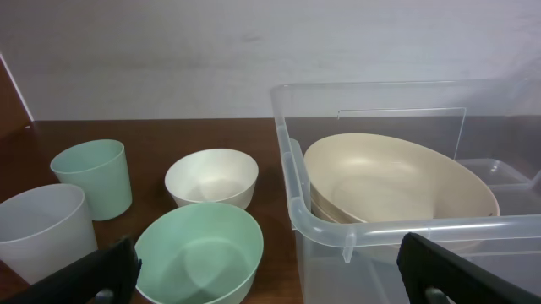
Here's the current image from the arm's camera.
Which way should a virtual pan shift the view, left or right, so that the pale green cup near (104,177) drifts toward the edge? Right.
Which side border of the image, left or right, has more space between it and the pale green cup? Right.
